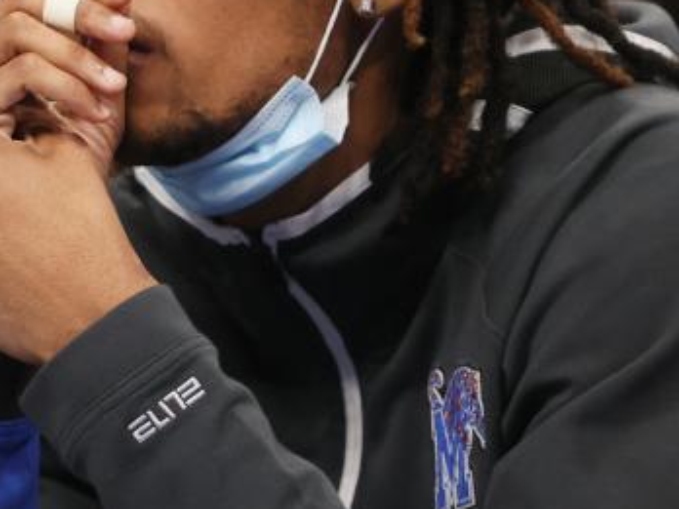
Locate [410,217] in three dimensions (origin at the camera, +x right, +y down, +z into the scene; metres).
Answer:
(0.06, -0.03, 4.42)

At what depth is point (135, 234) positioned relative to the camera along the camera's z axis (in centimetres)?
486

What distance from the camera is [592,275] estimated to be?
4.05 meters

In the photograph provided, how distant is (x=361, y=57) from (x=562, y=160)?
31cm

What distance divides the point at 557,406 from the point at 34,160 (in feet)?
1.51

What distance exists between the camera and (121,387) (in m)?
3.81

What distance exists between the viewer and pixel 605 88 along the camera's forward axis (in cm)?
447

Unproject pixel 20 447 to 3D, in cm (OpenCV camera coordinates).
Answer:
(-26, 16, 421)

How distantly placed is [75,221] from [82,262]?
0.06m

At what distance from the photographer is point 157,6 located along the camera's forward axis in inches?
171

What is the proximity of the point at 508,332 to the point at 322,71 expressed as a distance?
1.35 feet

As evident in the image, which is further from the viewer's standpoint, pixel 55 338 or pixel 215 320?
pixel 215 320

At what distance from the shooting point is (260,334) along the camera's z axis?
4.60m

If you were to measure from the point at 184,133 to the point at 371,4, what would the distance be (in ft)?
0.73

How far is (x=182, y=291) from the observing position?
472cm

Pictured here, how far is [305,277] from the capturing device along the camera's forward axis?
449 cm

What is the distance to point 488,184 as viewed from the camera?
436 cm

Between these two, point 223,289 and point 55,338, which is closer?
point 55,338

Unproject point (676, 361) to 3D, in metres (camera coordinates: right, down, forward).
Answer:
(0.25, 0.08, 3.97)

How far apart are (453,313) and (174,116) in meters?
0.30
